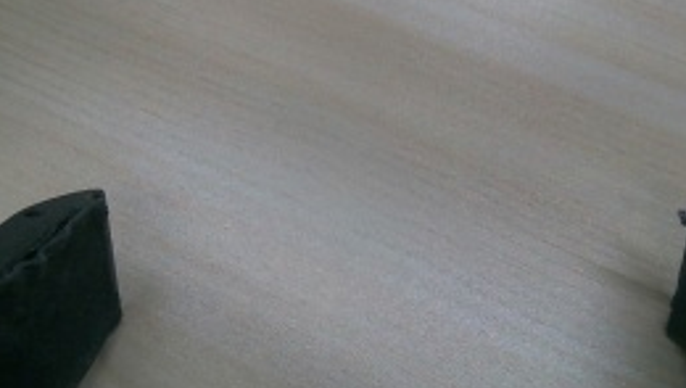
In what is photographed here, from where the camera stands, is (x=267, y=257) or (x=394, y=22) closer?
(x=267, y=257)

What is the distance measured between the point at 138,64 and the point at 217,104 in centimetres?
2.0

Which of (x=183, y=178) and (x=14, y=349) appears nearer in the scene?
(x=14, y=349)

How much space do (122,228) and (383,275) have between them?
0.048 metres

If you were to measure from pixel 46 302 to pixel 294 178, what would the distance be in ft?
0.169

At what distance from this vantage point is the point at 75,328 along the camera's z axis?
0.240 ft

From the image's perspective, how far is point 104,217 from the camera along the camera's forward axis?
0.079 metres

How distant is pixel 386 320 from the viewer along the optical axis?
9.8cm

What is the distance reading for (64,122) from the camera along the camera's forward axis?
0.113 metres

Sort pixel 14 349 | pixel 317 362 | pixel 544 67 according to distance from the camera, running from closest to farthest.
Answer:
pixel 14 349
pixel 317 362
pixel 544 67

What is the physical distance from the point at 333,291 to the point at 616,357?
0.048m

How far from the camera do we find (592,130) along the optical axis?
11.4 centimetres

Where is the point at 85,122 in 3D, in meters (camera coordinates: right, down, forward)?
(-0.051, -0.014, 0.114)

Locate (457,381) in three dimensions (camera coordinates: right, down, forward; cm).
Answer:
(1.9, 3.0, 9.4)

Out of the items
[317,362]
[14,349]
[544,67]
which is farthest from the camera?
[544,67]

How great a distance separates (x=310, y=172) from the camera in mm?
109

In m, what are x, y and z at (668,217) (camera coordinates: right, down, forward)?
(0.060, 0.004, 0.106)

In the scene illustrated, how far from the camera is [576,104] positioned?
0.381 feet

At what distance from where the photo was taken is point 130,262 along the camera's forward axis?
0.102 m

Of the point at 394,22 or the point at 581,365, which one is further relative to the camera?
the point at 394,22

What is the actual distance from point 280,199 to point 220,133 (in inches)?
0.75

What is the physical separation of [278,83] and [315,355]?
0.180 feet

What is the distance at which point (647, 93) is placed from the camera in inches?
4.62
